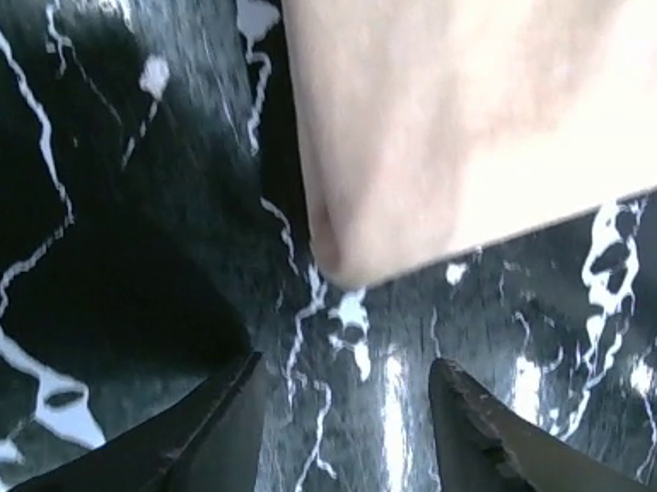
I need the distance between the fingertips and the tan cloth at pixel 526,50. The separation between the fingertips and the tan cloth measures 7.8 cm.
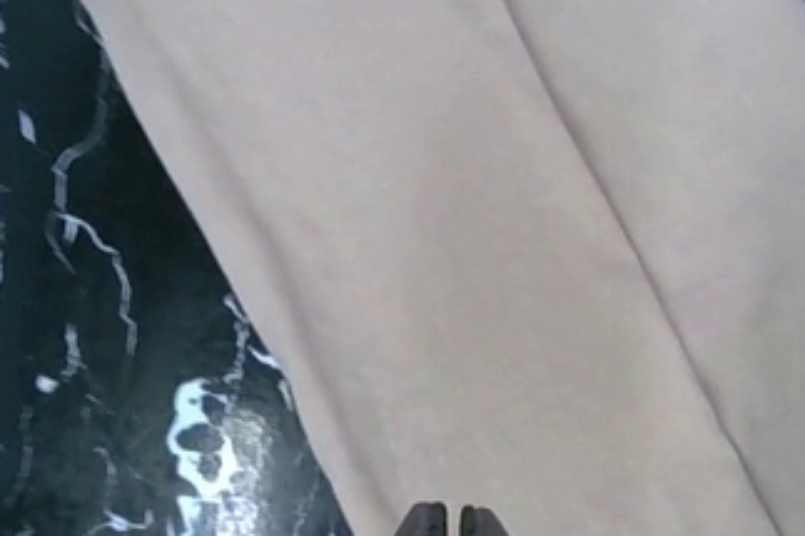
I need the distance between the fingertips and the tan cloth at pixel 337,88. The separation between the fingertips and the tan cloth at pixel 337,88 measures 23.7 cm.
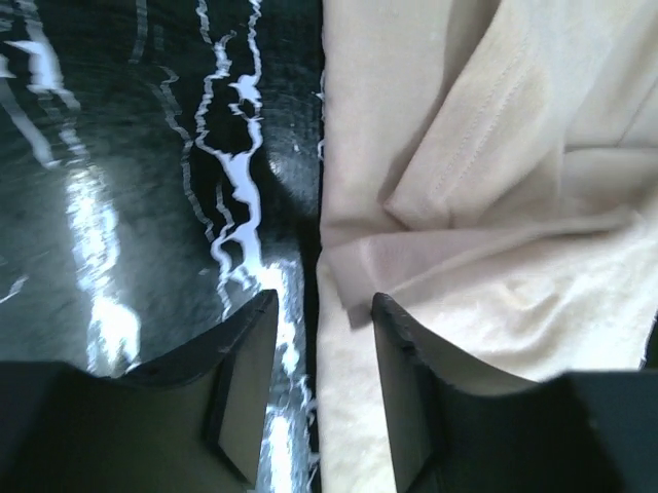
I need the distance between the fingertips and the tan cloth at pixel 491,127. The separation between the fingertips and the tan cloth measures 9.9 cm.
